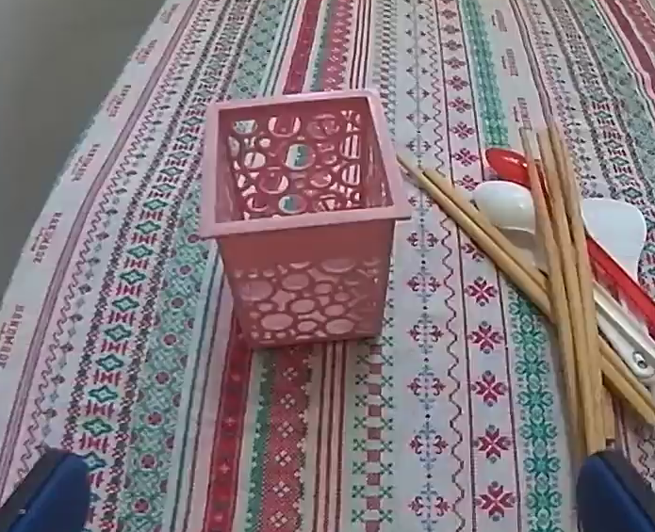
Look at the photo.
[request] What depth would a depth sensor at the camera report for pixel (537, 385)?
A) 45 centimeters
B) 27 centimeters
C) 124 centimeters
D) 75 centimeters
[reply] B)
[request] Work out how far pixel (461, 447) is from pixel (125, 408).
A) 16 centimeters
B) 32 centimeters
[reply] A)
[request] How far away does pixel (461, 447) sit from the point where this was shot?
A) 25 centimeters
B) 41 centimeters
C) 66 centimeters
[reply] A)
